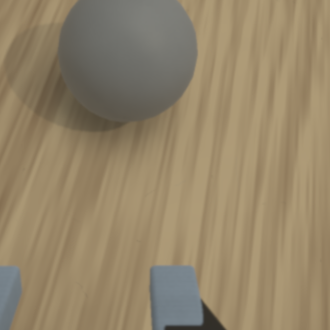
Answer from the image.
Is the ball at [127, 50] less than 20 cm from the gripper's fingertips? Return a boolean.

true

